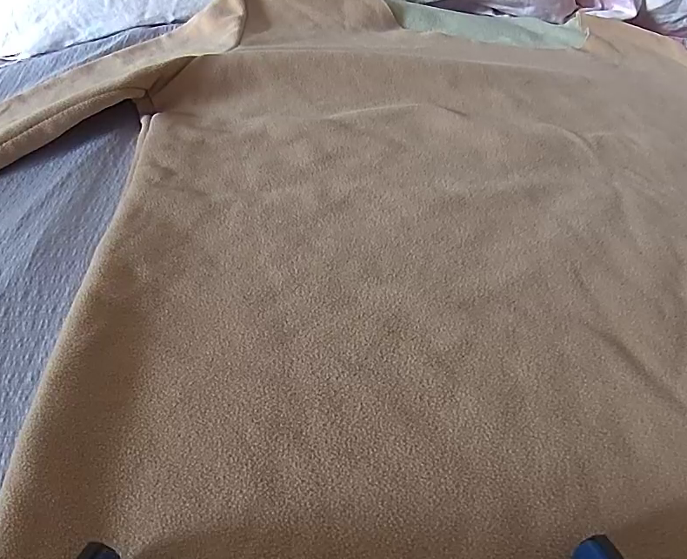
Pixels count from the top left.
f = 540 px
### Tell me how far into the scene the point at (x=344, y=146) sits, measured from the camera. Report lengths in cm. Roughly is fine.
22

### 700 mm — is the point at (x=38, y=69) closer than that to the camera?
yes

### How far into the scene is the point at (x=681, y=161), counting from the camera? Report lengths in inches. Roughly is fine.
9

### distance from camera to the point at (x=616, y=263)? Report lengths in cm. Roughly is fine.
17

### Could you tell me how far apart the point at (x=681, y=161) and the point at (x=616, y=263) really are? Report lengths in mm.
117

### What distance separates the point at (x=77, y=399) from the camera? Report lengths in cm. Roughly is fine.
13

